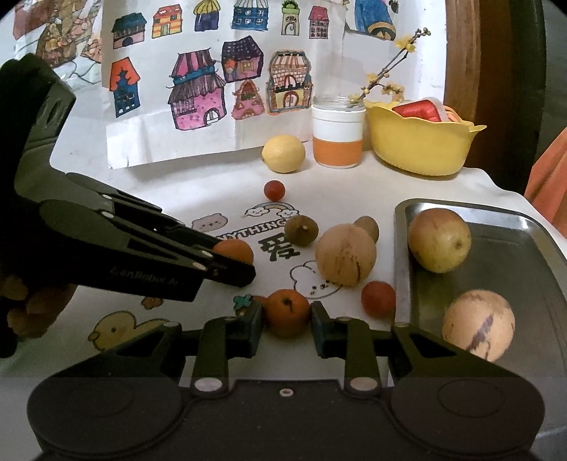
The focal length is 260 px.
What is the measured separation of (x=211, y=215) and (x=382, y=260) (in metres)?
0.181

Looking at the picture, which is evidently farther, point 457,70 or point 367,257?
point 457,70

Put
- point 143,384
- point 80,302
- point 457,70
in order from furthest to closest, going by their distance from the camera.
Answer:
point 457,70
point 80,302
point 143,384

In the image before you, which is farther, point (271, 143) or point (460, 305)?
point (271, 143)

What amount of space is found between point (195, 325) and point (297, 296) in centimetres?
7.5

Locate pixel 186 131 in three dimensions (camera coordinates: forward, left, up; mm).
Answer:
(317, 135, 152)

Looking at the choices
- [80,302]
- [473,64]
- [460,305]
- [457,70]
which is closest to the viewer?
[460,305]

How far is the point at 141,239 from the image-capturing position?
0.360 ft

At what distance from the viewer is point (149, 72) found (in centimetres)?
25.3

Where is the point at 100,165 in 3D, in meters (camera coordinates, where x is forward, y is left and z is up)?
(0.289, 0.258, 0.110)

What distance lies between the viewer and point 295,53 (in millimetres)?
319

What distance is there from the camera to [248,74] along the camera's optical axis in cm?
30.5

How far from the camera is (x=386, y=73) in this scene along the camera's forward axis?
0.305 meters

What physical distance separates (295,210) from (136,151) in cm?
22.5

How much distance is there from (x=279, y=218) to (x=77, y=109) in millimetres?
311

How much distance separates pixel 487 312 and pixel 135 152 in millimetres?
394

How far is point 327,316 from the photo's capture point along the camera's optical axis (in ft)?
0.368

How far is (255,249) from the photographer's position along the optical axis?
230 mm

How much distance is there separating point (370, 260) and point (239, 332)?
0.115 metres

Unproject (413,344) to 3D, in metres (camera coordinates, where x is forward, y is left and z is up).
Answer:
(0.072, -0.040, -0.031)

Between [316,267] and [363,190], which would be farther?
[363,190]

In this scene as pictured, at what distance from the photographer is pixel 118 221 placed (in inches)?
4.47

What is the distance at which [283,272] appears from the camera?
205 millimetres
